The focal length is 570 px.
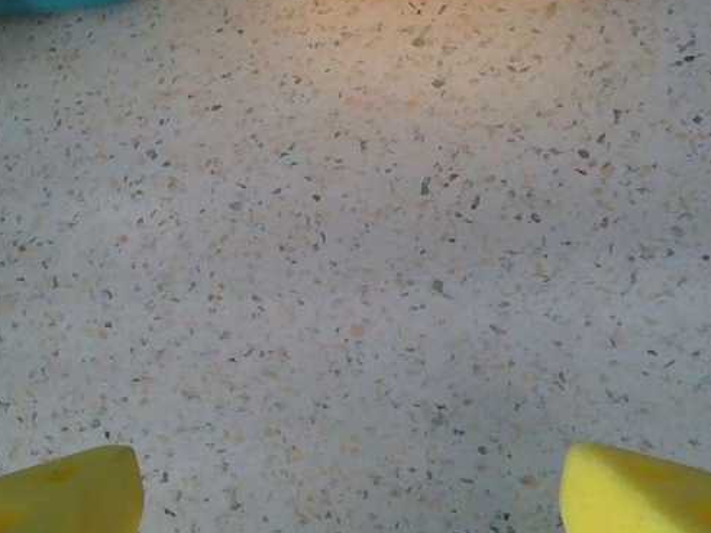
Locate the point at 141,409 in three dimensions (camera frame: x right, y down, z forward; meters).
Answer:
(-0.068, 0.045, 0.177)

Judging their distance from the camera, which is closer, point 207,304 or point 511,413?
point 511,413

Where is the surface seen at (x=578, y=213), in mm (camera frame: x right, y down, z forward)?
(65, -15, 166)

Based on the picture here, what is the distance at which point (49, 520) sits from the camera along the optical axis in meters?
0.066

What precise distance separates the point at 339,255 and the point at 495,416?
6.6 cm

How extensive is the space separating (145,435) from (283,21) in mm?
150

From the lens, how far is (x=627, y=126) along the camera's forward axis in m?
0.170

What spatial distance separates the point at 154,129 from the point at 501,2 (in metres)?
0.128

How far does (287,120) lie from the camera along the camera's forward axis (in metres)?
0.193

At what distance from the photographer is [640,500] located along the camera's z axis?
71 millimetres

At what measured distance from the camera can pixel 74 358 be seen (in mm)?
186

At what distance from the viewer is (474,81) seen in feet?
0.601

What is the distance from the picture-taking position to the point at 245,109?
197 millimetres

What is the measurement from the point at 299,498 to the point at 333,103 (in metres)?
0.125

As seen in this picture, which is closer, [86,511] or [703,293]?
[86,511]

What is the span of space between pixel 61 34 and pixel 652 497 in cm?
25.0

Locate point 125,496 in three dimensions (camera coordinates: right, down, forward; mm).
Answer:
(-36, 36, 87)

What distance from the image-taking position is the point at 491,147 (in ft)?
0.580

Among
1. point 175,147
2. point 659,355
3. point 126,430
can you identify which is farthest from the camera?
point 175,147

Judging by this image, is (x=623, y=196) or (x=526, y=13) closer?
(x=623, y=196)

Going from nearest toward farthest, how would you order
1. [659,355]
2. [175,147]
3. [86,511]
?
[86,511] → [659,355] → [175,147]

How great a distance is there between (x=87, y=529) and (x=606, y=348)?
0.436 ft

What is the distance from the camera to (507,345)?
0.161 m
